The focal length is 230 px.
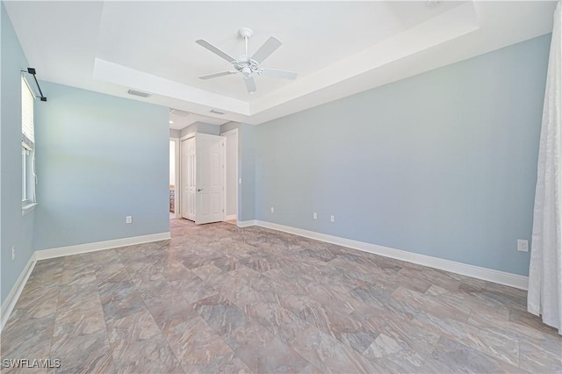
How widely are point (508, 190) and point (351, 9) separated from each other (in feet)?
8.45

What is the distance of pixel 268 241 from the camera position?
173 inches

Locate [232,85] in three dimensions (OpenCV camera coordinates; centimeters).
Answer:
(-88, -183, 421)

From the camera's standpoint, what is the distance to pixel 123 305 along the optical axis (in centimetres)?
216

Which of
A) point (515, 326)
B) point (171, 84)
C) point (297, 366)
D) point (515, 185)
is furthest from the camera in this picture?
point (171, 84)

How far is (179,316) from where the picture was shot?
1980 millimetres

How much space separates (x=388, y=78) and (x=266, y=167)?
327cm

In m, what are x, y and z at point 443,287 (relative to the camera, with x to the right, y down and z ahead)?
(1.75, 1.08, 2.52)

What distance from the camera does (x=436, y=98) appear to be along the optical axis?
306cm

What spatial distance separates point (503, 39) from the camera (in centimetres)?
244

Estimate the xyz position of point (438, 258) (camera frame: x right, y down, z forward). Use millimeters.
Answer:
(2053, 932, 3047)

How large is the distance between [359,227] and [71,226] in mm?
4548

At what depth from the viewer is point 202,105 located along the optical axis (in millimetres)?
4449

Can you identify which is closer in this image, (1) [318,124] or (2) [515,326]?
(2) [515,326]

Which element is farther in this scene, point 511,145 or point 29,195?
point 29,195

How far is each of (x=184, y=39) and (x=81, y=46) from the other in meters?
1.09

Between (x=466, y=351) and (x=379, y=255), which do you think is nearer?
(x=466, y=351)

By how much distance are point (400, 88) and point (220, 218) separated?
523cm

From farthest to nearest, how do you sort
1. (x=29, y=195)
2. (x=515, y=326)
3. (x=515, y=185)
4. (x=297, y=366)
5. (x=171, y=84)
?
(x=171, y=84) > (x=29, y=195) > (x=515, y=185) > (x=515, y=326) > (x=297, y=366)

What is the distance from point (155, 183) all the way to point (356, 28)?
13.4 feet

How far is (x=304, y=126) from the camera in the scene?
15.9ft

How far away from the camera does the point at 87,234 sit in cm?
374

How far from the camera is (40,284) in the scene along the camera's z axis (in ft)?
8.46
